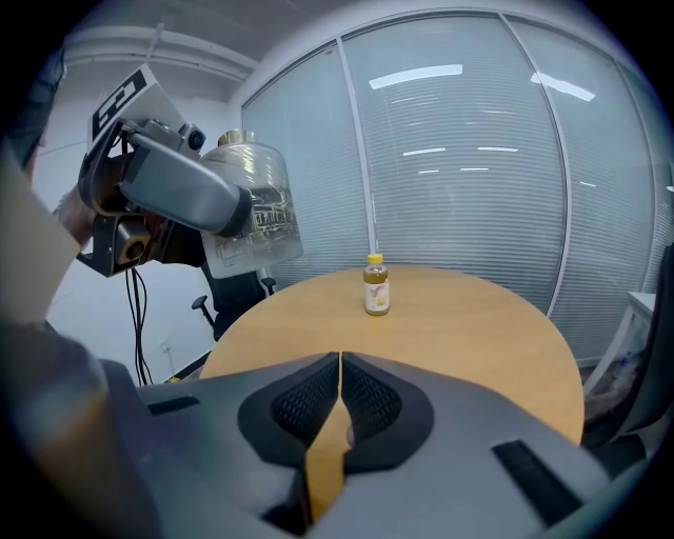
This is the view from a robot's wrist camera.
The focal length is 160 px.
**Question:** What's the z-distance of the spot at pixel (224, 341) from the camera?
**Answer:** ~38.4 centimeters

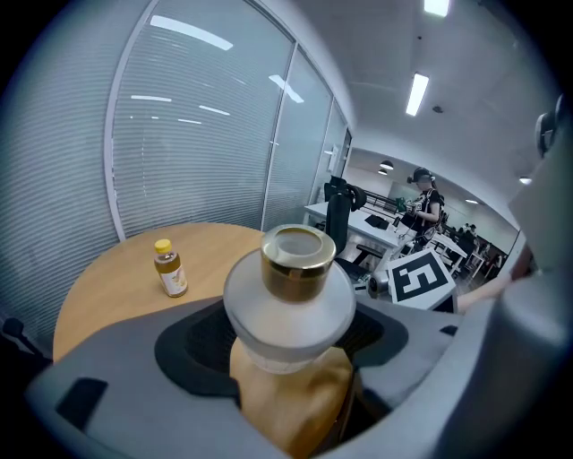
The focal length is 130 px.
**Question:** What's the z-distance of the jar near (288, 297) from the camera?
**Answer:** ~5.3 centimeters

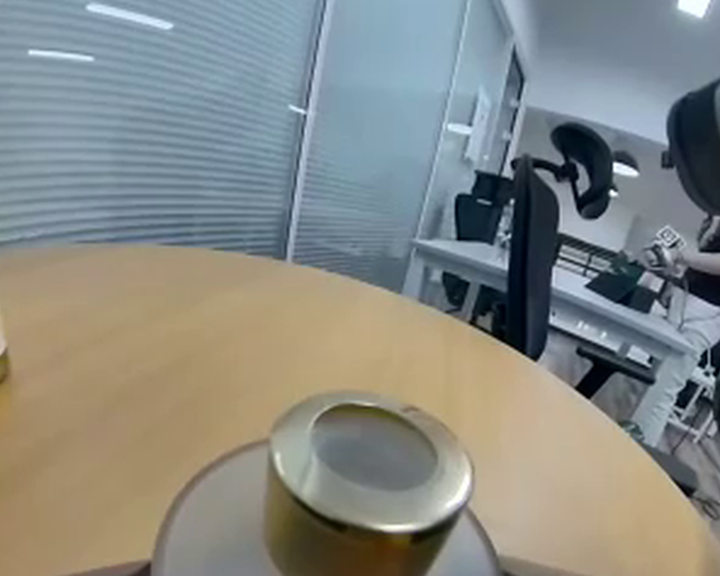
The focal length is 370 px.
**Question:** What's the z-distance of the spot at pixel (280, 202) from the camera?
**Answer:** ~113.1 centimeters

